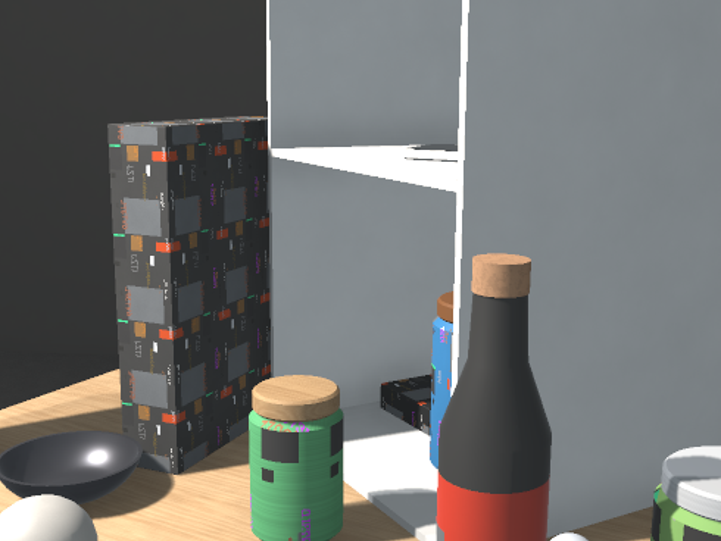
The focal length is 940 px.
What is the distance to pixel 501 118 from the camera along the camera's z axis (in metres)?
0.585

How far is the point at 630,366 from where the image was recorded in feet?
2.232

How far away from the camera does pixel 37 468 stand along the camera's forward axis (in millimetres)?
766

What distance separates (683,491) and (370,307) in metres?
0.447

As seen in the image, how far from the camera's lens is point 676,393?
0.710 metres

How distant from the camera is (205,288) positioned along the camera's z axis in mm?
790

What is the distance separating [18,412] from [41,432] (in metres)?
0.067

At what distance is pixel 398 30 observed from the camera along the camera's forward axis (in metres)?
0.873

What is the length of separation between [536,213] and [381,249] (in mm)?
310

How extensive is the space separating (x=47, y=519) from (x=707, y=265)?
19.27 inches

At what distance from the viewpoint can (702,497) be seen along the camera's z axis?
0.497m

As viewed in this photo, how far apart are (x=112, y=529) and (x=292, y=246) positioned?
0.972ft

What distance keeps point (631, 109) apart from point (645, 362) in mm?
186

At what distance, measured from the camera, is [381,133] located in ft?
2.901

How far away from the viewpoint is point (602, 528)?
68.4 cm

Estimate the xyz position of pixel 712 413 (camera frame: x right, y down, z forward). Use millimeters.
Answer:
(279, 113, 735)

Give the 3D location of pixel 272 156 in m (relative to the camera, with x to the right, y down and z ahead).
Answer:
(-0.077, -0.100, 0.836)

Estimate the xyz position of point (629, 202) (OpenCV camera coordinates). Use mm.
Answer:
(187, -48, 650)
